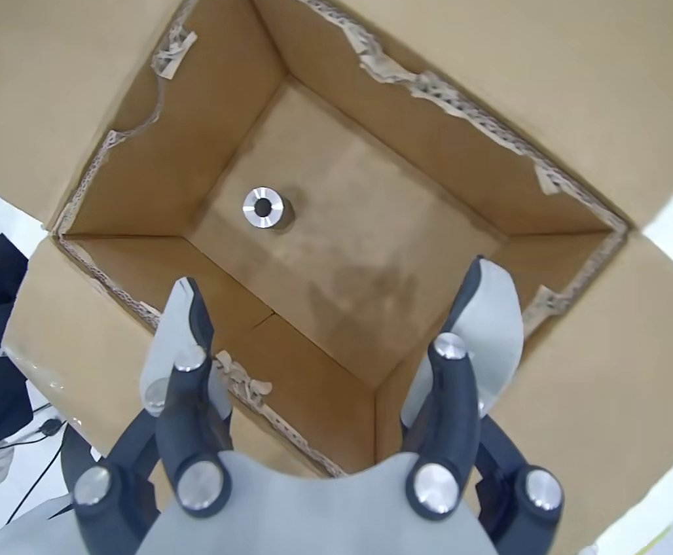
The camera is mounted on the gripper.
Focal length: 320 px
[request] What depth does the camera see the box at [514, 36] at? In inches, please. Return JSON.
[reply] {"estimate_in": 6.0}
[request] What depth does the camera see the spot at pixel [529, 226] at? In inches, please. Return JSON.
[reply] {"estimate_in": 10.0}
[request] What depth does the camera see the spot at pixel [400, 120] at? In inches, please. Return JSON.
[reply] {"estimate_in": 9.3}
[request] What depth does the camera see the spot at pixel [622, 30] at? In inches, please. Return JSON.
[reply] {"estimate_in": 5.6}
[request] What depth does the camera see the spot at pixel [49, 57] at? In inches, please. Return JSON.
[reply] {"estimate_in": 7.0}
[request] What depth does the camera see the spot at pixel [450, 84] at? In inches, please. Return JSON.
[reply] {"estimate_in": 6.5}
